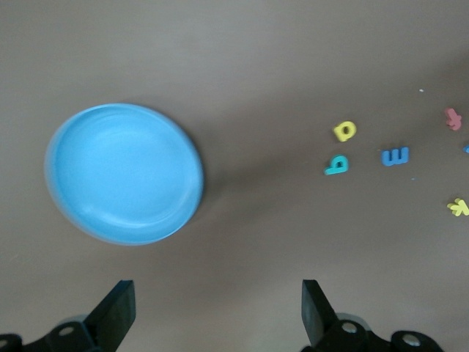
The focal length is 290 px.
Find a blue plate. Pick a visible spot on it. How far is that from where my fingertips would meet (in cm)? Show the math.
Where the fingertips would meet: pixel (218, 286), depth ≈ 16.4 cm
Blue plate: pixel (124, 175), depth ≈ 39.4 cm
Forward = object depth - fingertip depth = 39.4 - 16.4 = 23.0 cm
Right of the fingertips ≈ -14.5 cm
Down from the fingertips ≈ -6.7 cm
Total distance = √(forward² + right² + down²) = √(23.0² + (-14.5)² + (-6.7)²) = 28.0 cm
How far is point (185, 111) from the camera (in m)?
0.376
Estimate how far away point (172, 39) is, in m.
0.346
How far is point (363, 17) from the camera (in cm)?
34.8
